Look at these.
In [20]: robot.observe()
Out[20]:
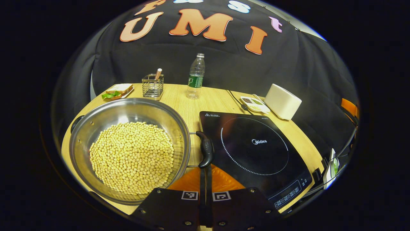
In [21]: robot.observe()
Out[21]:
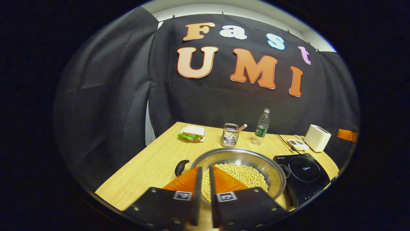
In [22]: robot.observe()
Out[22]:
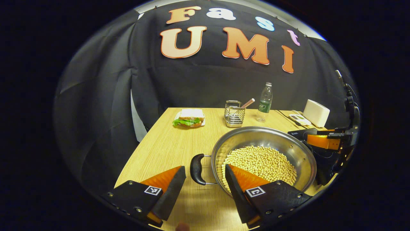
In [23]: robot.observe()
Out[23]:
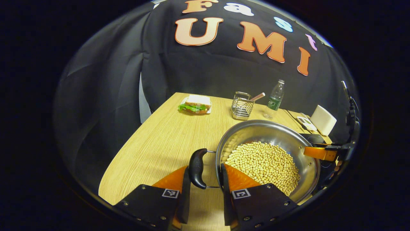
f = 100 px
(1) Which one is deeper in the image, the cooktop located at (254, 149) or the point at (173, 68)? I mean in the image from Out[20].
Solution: the point at (173, 68)
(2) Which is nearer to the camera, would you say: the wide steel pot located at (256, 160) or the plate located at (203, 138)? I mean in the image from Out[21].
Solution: the wide steel pot
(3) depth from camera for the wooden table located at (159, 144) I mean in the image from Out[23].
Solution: about 0.24 meters
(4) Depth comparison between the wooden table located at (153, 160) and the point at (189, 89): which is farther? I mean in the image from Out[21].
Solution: the point at (189, 89)
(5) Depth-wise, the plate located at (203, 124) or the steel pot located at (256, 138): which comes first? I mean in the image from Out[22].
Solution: the steel pot
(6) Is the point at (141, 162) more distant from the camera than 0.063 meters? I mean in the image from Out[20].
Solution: yes
